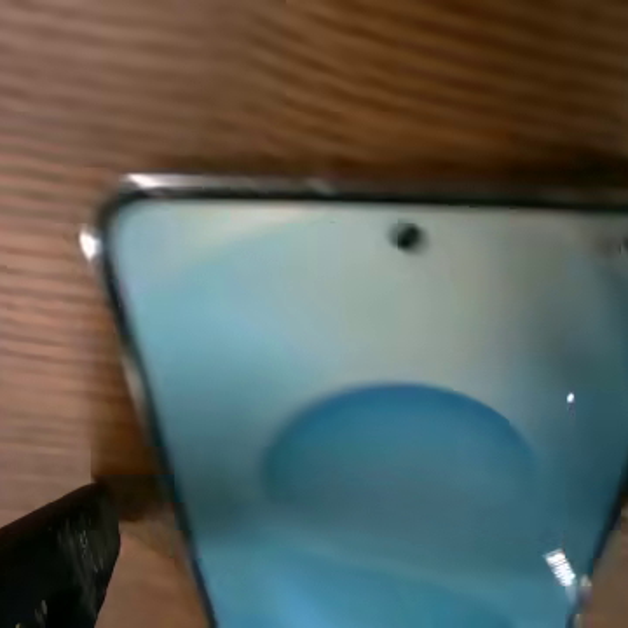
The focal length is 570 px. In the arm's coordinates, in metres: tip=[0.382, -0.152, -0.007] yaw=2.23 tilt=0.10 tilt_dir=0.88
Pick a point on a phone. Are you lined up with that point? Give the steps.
Phone: at (403, 346)
Spot straight below the gripper: (392, 515)
Offset right in the image ~ 0.000 m
Offset up in the image ~ 0.036 m
Image right, in the arm's axes = (cos(yaw), sin(yaw)) = (cos(2.23), sin(2.23)) = (-0.612, 0.790)
Image up, in the arm's axes = (-sin(yaw), cos(yaw)) = (-0.790, -0.612)
Move = offset right * image right + offset up * image up = 0.000 * (-0.612, 0.790) + 0.036 * (-0.790, -0.612) = (-0.028, -0.022) m
Goal = tip + move = (0.382, -0.152) + (-0.028, -0.022) = (0.354, -0.174) m
Length of the move = sqrt((-0.028)**2 + (-0.022)**2) = 0.036 m
Lined up (within 0.02 m)? 0.036 >= 0.02, so no
